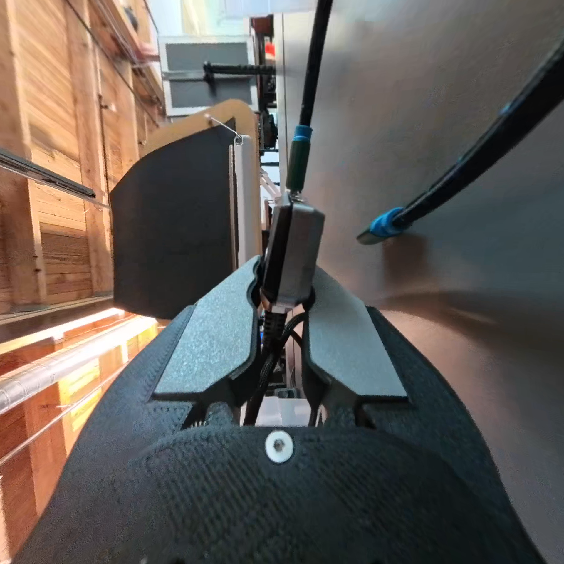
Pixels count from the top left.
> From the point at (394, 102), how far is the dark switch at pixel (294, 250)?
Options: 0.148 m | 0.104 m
0.104 m
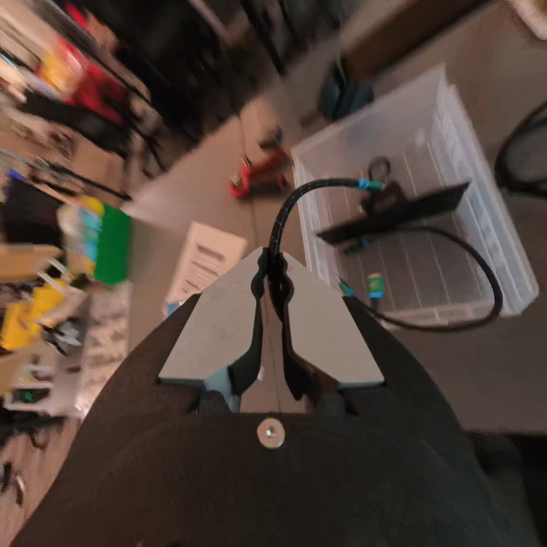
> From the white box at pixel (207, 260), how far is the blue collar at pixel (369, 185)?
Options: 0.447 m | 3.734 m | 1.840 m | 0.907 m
0.447 m
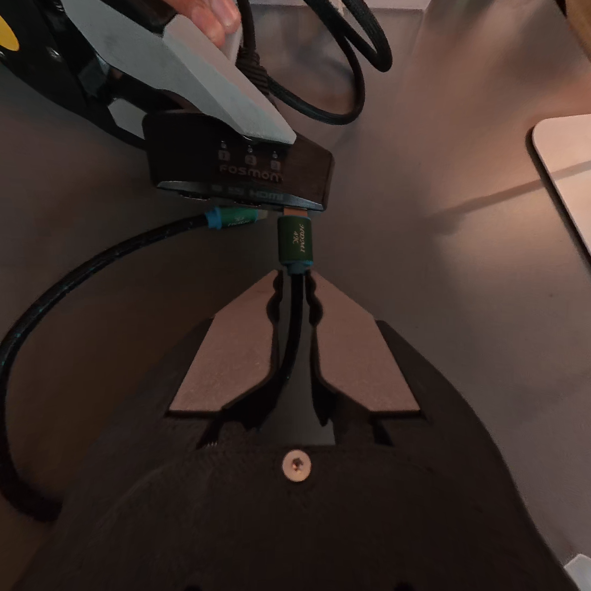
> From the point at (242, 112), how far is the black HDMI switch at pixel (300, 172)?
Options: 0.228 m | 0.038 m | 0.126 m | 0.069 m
0.038 m
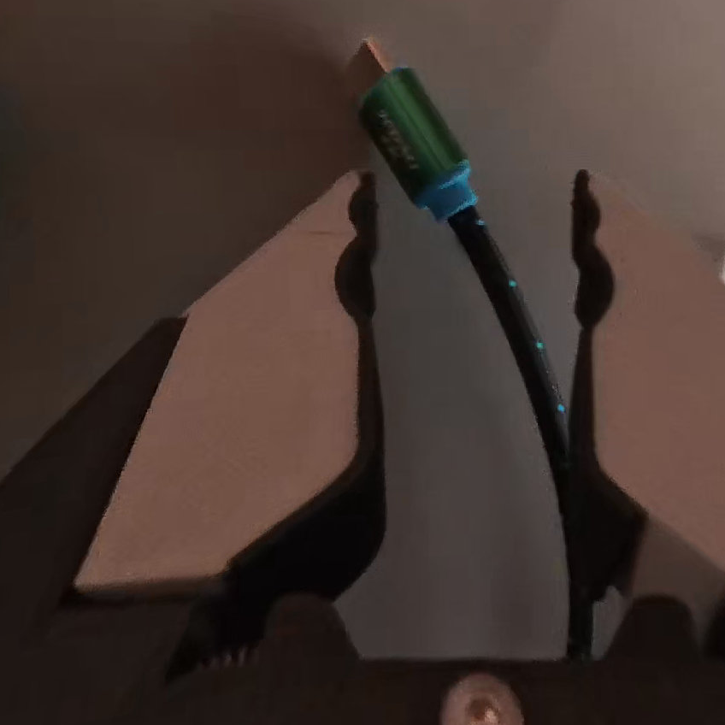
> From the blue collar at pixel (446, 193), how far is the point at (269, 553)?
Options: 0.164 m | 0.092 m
0.092 m
